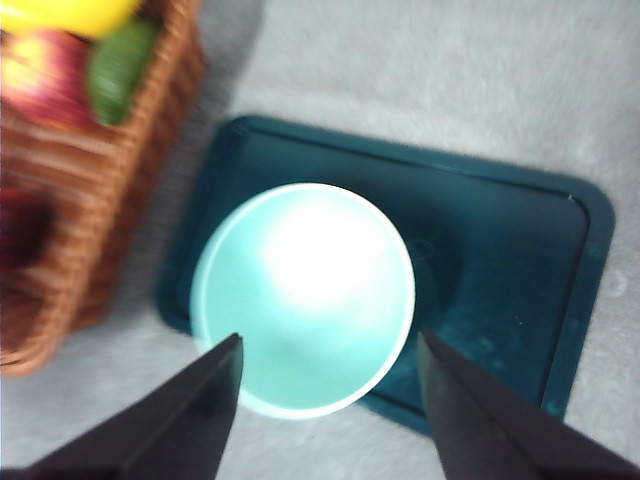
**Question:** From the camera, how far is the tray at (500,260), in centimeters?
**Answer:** 26.4 cm

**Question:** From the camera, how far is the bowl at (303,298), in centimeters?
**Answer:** 29.6 cm

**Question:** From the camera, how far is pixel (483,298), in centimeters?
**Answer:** 26.3 cm

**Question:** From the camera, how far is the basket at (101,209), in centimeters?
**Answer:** 28.3 cm

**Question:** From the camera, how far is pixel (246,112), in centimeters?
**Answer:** 34.3 cm

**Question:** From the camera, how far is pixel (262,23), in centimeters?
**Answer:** 35.7 cm

